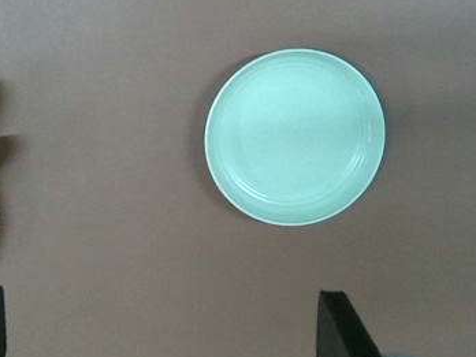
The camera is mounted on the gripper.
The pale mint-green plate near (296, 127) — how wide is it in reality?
I'd say 19.7 cm.
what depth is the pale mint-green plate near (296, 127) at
59.7 cm or so.
